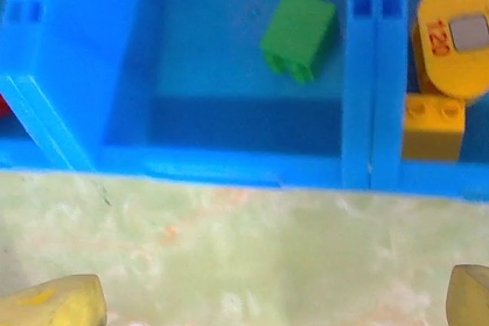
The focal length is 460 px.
1. whats the distance to the blue tray seen at (242, 170) from the gripper fingers
(Unit: m) Tell me briefly.
0.132 m, roughly.
